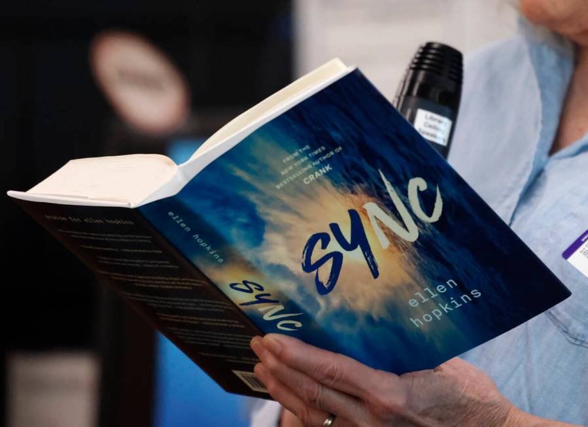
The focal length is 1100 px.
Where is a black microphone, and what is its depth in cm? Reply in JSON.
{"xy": [433, 93], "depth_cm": 87.1}
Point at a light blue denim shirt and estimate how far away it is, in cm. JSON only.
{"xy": [531, 210], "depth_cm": 94.1}
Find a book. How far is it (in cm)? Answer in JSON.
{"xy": [303, 236], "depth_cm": 74.1}
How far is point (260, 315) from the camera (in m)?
0.773
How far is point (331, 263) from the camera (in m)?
0.751
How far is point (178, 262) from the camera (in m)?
0.743
